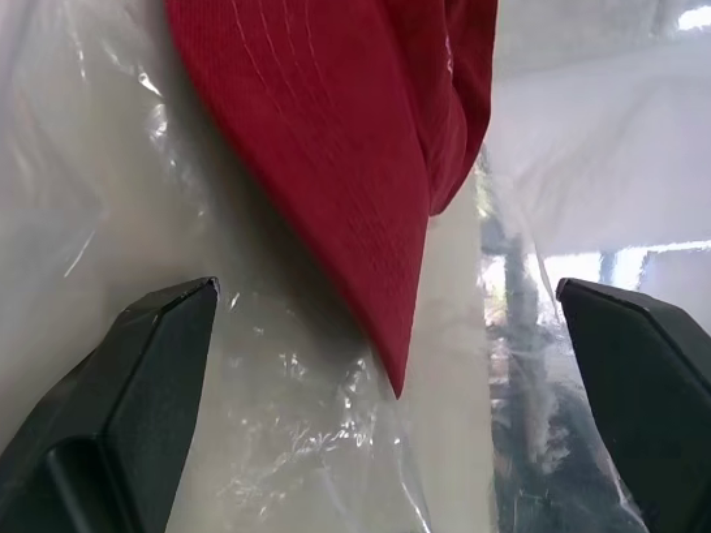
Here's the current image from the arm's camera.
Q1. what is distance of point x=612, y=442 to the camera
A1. The depth is 0.08 meters.

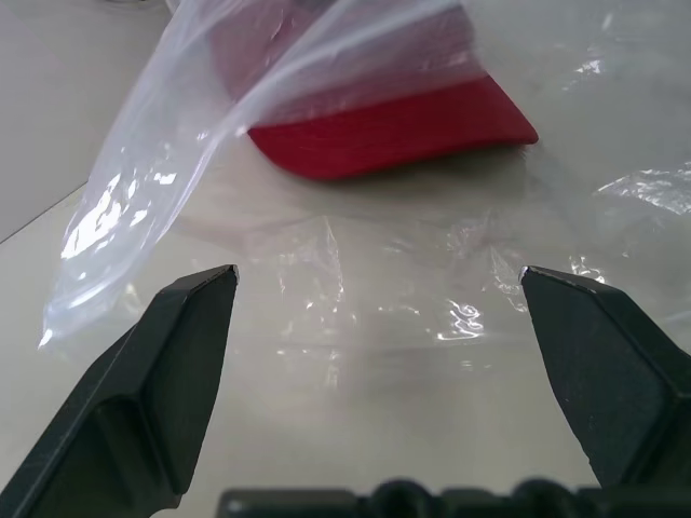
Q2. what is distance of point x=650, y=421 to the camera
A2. The depth is 0.06 meters.

